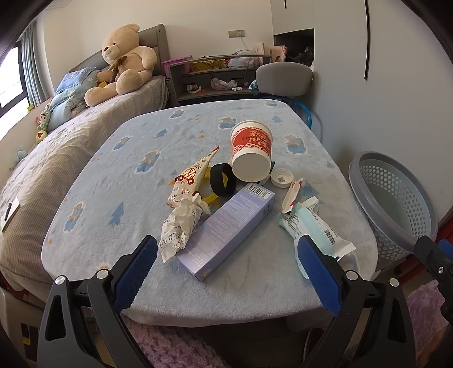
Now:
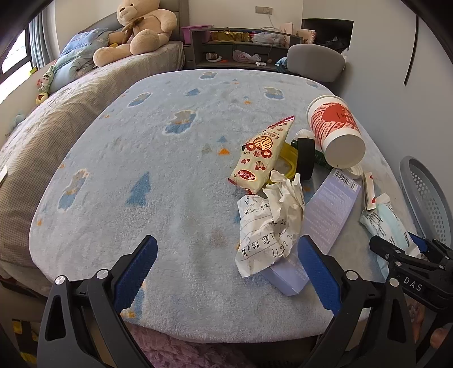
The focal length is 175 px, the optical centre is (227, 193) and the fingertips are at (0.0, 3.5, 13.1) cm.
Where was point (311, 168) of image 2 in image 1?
[233, 185]
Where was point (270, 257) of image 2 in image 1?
[173, 248]
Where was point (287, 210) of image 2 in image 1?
[176, 217]
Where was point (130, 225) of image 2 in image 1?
[109, 237]
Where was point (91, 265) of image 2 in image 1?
[85, 265]
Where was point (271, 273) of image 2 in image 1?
[179, 261]
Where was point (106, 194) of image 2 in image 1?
[95, 219]
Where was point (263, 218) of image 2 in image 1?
[172, 225]
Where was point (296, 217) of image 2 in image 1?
[183, 221]
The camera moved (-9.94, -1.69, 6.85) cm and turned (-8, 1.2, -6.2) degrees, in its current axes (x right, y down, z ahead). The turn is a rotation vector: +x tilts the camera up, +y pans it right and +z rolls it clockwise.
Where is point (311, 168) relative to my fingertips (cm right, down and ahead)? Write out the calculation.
In image 1: (233, 185)
Lens distortion: too large to triangulate
Depth: about 17.0 cm
Right of the camera: about 9.0 cm
Down from the camera: about -2.7 cm
Offset = (right, down, depth) - fingertips = (9.0, -2.7, 17.0) - (0.0, 3.5, 13.1) = (9.0, -6.2, 3.9) cm
Between the fingers? no
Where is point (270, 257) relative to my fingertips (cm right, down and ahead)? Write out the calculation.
In image 1: (173, 248)
Lens distortion: too large to triangulate
Depth: about 11.6 cm
Right of the camera: about 3.1 cm
Down from the camera: about 4.6 cm
Offset = (right, down, depth) - fingertips = (3.1, 4.6, 11.6) - (0.0, 3.5, 13.1) = (3.1, 1.1, -1.5) cm
Between the fingers? maybe
